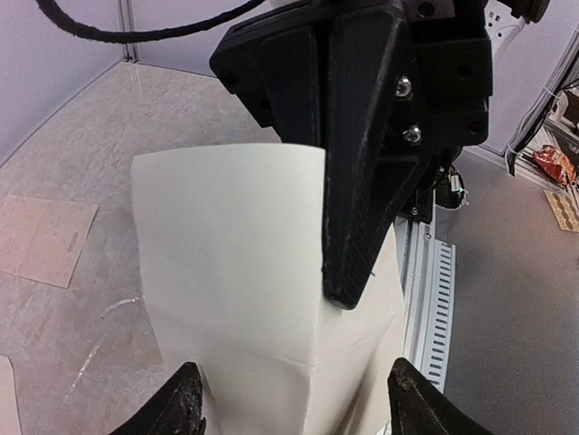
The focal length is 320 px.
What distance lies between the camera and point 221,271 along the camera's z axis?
78 millimetres

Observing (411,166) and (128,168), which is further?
(128,168)

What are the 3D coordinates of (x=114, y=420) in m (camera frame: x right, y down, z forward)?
(-0.197, 0.226, 0.269)

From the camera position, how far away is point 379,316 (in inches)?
3.98

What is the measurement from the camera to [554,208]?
22.15 inches

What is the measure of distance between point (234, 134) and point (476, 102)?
504 millimetres

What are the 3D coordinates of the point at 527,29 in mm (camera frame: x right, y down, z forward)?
(454, -360, 417)

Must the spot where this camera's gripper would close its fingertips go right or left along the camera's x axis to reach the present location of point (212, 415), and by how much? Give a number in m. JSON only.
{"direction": "left", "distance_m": 0.028}

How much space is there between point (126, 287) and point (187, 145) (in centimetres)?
27.1

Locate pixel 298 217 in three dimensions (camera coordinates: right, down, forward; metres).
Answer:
(0.002, 0.000, 0.070)

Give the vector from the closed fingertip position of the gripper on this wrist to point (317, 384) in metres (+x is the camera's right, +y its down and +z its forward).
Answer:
(0.006, -0.007, -0.019)

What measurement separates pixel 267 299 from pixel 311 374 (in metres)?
0.023

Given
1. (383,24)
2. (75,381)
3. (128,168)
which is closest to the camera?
(383,24)

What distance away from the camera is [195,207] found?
0.262 feet

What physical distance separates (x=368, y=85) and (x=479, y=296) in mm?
463

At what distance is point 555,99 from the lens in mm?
472

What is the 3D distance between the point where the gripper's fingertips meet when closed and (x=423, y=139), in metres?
0.089

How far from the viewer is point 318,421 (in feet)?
0.260

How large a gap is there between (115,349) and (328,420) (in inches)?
13.22

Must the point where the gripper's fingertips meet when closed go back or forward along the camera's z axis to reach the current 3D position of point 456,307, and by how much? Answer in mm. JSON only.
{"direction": "forward", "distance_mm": 309}

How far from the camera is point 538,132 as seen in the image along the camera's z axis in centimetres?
75.8

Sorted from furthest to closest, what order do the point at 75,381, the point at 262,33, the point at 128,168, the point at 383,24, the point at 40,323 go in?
1. the point at 128,168
2. the point at 40,323
3. the point at 75,381
4. the point at 262,33
5. the point at 383,24

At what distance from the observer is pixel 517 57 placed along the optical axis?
18.47 inches

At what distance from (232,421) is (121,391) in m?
0.297

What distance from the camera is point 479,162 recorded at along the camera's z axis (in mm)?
607

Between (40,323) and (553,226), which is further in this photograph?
(553,226)
